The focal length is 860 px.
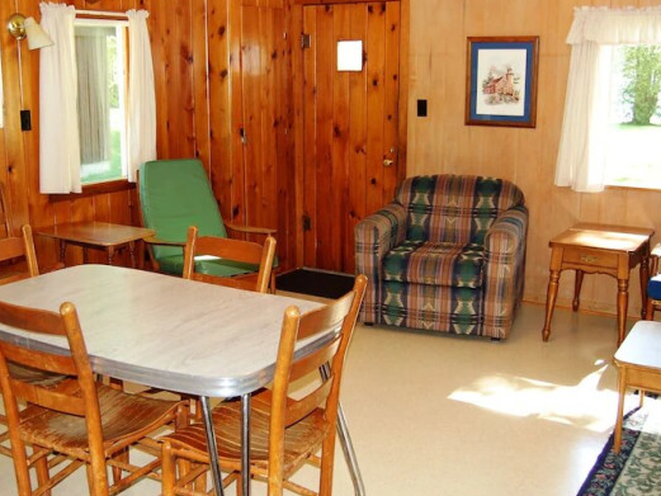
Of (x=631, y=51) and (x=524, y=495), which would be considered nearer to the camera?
(x=524, y=495)

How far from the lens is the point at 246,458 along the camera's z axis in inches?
95.3

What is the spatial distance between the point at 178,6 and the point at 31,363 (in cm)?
385

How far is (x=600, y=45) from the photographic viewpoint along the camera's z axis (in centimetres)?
532

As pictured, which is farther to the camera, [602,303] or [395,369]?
[602,303]

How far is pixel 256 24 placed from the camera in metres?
5.94

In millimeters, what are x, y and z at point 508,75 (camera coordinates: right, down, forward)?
(1157, -1128, 5698)

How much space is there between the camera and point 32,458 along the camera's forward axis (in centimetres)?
291

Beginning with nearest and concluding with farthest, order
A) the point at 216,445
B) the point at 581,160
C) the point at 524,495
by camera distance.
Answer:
the point at 216,445, the point at 524,495, the point at 581,160

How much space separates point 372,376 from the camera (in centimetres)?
453

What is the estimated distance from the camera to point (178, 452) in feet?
8.54

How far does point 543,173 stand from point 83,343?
157 inches

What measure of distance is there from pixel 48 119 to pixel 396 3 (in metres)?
2.53

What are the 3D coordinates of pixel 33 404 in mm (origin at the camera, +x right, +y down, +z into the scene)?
(-947, 499, 2703)

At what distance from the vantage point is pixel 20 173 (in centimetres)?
493

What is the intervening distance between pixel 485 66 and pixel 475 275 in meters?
1.57

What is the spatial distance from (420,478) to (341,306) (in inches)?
49.3

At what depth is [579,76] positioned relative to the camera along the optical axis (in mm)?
5400

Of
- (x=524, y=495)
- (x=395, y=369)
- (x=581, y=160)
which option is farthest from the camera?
(x=581, y=160)

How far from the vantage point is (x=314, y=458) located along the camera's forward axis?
290cm

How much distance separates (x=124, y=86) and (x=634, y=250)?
3.30m

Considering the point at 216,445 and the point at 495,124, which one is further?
the point at 495,124

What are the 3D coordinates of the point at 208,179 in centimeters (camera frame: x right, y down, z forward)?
(-84, -47, 590)
